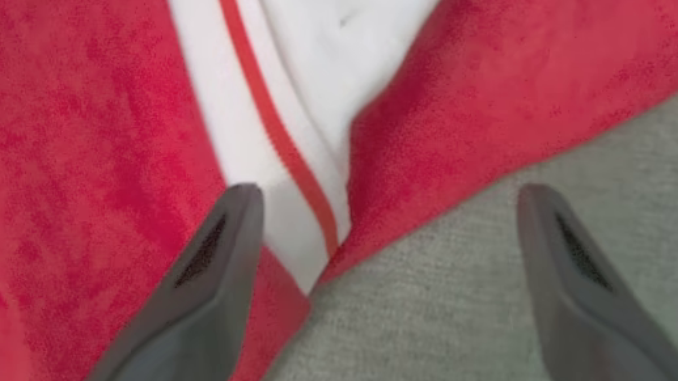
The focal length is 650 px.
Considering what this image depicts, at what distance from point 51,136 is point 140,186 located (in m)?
0.02

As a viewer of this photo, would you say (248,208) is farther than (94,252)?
No

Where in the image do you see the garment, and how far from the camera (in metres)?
[3,96], 0.132 metres

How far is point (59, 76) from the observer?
13.5cm

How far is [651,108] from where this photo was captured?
135 mm

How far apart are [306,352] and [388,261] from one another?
26 millimetres

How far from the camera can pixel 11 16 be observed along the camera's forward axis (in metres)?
0.13

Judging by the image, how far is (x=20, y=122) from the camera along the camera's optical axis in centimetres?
13.3

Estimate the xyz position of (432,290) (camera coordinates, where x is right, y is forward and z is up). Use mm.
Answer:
(20, 137, -21)

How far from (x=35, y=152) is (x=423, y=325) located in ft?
0.29

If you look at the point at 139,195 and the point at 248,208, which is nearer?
the point at 248,208

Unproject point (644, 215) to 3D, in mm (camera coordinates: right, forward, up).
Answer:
(65, 132, -5)

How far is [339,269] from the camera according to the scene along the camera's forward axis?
0.459 feet

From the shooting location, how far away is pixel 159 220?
0.455 ft

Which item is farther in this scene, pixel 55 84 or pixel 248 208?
pixel 55 84

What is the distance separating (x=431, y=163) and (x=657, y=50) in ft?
0.18

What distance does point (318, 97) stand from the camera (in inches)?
4.94

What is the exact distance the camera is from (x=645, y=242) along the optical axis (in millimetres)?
132
